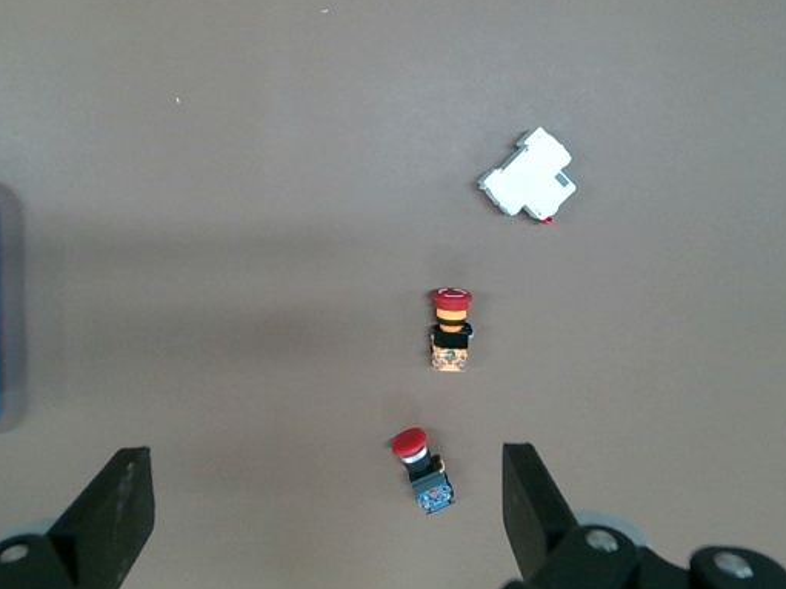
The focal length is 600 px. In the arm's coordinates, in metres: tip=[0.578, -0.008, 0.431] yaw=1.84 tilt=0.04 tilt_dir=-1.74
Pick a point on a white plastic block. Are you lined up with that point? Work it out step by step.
White plastic block: pixel (528, 183)
Going straight down, the gripper lands at: (367, 256)
Gap right in the image: about 0.151 m
Gap up in the image: about 0.070 m
Image right, in the arm's axes = (cos(yaw), sin(yaw)) = (cos(1.84), sin(1.84)) = (-0.266, 0.964)
Image up, in the arm's axes = (-sin(yaw), cos(yaw)) = (-0.964, -0.266)
Move = gap right * image right + gap up * image up = 0.151 * (-0.266, 0.964) + 0.070 * (-0.964, -0.266) = (-0.108, 0.127) m
New position = tip + move = (0.578, -0.008) + (-0.108, 0.127) = (0.470, 0.119) m
Length of the move = sqrt((-0.108)^2 + 0.127^2) = 0.167 m
Lined up (within 0.02 m)? 0.167 >= 0.02, so no
